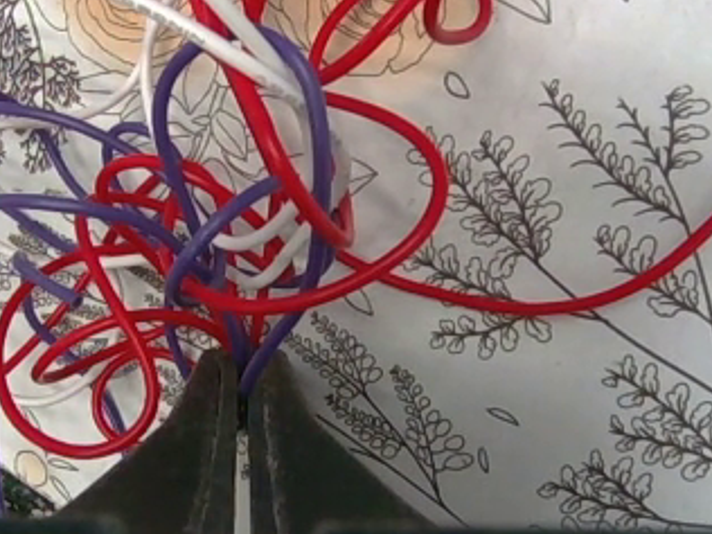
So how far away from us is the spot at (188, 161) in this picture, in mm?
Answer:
147
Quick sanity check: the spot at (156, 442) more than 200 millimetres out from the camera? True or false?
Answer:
False.
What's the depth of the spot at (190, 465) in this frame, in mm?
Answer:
93
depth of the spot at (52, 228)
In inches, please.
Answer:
6.5
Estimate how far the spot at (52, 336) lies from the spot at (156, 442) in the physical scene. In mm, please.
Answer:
74
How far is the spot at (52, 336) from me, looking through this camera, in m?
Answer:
0.165
